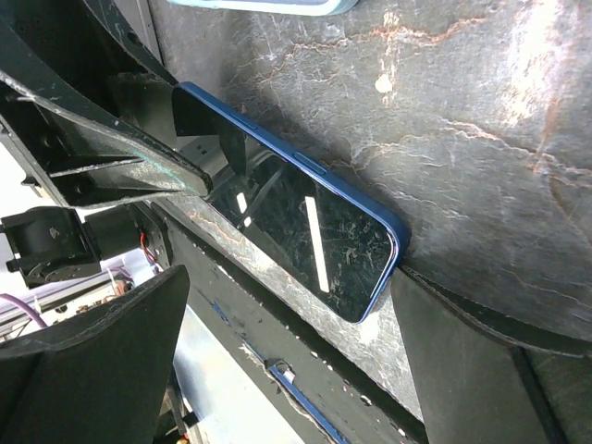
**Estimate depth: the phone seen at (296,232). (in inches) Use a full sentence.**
The camera sees the phone seen at (296,232) at a depth of 7 in.

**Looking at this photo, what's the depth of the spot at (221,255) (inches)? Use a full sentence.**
Looking through the camera, the spot at (221,255) is about 12 in away.

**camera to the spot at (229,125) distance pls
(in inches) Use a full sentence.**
The spot at (229,125) appears at a camera distance of 7 in.

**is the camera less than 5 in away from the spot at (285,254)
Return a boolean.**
false

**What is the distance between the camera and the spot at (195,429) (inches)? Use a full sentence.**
Looking through the camera, the spot at (195,429) is about 29 in away.

